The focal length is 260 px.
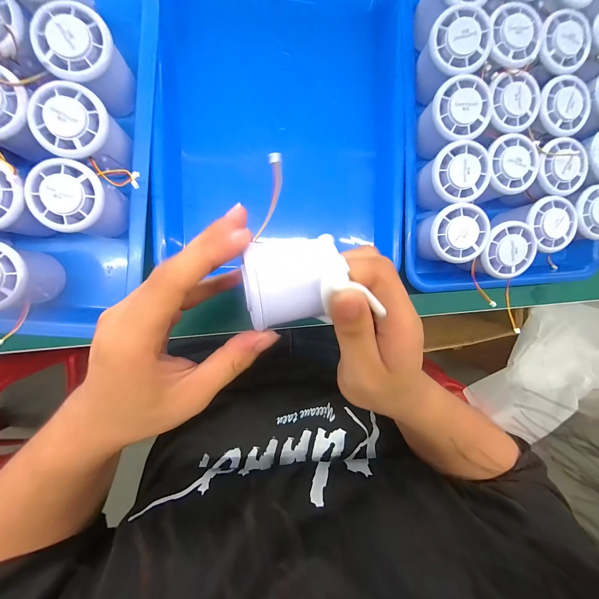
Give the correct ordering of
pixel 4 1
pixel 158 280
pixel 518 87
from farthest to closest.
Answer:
pixel 518 87
pixel 4 1
pixel 158 280

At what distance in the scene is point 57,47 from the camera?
197 mm

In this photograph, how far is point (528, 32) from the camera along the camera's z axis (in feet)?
0.774

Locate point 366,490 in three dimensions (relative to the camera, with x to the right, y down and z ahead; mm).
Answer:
(60, 170, 231)

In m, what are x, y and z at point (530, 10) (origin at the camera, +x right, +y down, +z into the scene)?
(0.216, -0.270, 0.242)

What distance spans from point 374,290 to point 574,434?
3.744 feet

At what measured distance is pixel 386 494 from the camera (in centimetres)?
22.6

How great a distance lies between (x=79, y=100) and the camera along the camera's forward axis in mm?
203

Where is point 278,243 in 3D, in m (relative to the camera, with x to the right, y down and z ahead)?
(-0.015, -0.038, 0.175)

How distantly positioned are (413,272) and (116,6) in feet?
1.214

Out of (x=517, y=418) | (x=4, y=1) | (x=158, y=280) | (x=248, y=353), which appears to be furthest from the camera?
(x=517, y=418)

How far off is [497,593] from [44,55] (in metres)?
0.482

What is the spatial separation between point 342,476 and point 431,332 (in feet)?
2.107

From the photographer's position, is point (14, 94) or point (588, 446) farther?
point (588, 446)

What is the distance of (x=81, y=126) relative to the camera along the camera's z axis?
0.203 meters

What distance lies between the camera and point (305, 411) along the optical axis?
30.6cm

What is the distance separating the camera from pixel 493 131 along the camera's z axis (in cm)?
24.9

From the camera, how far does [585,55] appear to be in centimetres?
25.1

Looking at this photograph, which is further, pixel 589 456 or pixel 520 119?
pixel 589 456

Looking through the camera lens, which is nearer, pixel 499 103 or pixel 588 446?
pixel 499 103

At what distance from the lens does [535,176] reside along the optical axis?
25.7 centimetres

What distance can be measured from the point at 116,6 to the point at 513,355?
2.961 ft

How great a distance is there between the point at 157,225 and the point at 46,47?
0.142 meters
